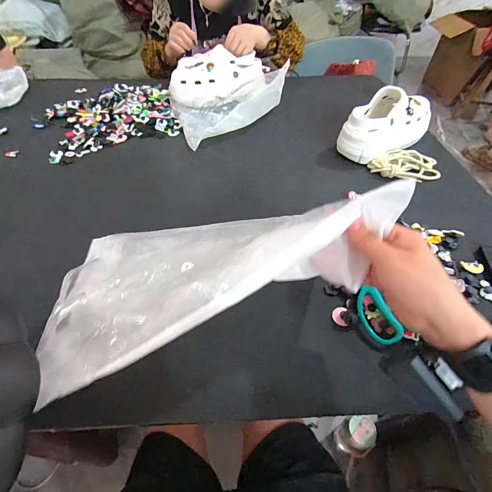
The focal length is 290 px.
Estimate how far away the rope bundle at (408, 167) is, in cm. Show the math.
Edge pixels: (366, 165), (441, 174)
Actual size: about 15.7 cm
Size in the image = sqrt((441 - 366)^2 + (174 - 165)^2) = 76 px
Depth = focal length * actual size / size in the image = 290 * 15.7 / 76 = 59.9 cm
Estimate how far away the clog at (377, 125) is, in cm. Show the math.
Edge pixels: (343, 156), (424, 97)
Actual size: about 21.8 cm
Size in the image = sqrt((424 - 343)^2 + (156 - 97)^2) = 100 px
Depth = focal length * actual size / size in the image = 290 * 21.8 / 100 = 63.2 cm
